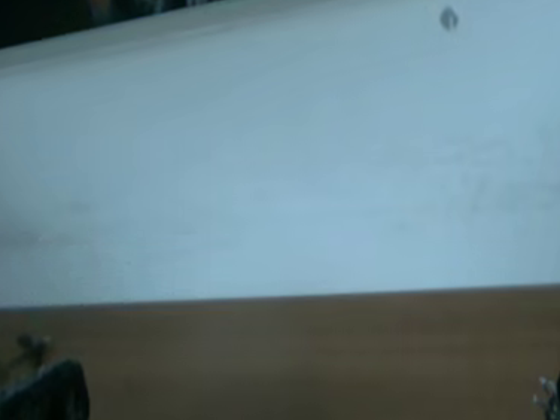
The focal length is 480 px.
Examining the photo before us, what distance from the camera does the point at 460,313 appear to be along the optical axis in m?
0.57

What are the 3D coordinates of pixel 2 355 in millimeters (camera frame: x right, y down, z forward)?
(-400, 211, 734)

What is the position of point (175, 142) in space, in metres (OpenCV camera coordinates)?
(-0.130, -0.085, 0.624)

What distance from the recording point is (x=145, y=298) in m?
0.77

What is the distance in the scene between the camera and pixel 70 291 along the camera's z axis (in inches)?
31.67

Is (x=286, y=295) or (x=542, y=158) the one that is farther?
(x=286, y=295)

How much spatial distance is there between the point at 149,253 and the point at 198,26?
0.34 m

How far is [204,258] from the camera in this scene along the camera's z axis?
2.302 ft

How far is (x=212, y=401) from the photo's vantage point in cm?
54.8

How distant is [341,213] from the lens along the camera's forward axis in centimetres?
61.2

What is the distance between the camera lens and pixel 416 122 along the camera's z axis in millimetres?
532

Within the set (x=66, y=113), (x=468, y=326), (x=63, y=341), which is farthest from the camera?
(x=63, y=341)

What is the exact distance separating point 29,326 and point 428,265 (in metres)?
0.62

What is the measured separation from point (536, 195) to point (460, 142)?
111mm

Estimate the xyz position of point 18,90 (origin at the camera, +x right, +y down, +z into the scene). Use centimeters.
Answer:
(-33.1, -15.3, 64.5)

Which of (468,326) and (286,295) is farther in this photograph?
(286,295)

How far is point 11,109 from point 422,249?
0.57 meters

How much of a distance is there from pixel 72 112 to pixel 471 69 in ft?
1.60

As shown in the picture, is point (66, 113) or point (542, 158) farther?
point (66, 113)

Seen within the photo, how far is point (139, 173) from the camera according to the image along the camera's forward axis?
66.1cm

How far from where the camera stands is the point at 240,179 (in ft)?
2.05

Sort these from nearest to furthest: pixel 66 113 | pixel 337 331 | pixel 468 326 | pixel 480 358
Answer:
pixel 480 358 < pixel 468 326 < pixel 337 331 < pixel 66 113
